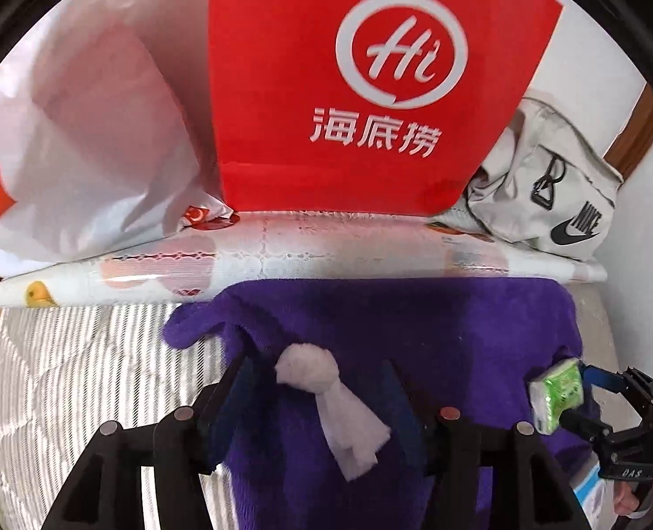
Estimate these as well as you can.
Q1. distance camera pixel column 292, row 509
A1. roughly 108 millimetres

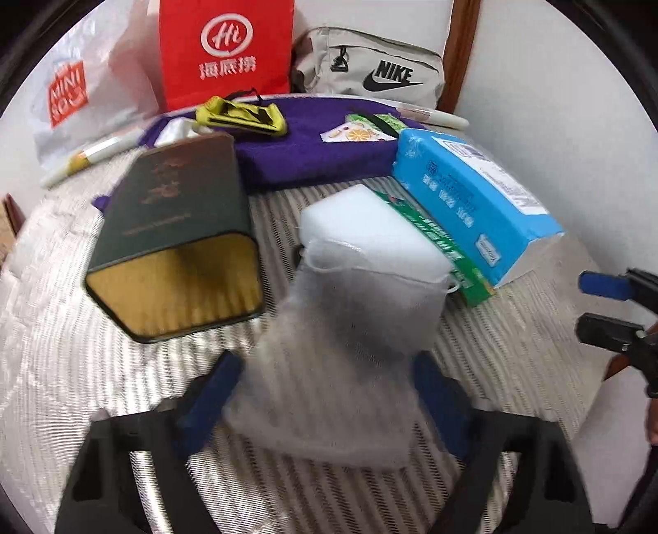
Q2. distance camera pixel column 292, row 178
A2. roughly 197 millimetres

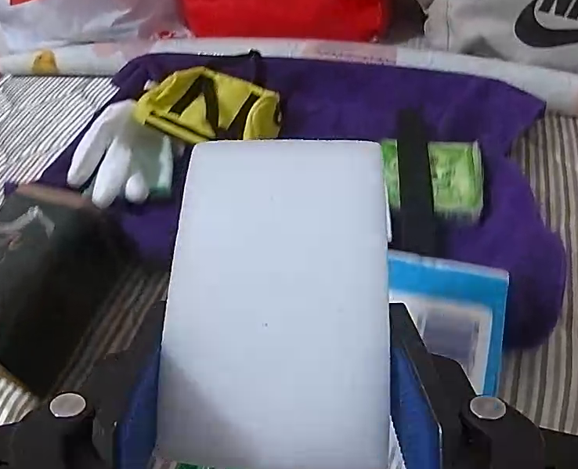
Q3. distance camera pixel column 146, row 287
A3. roughly 309 millimetres

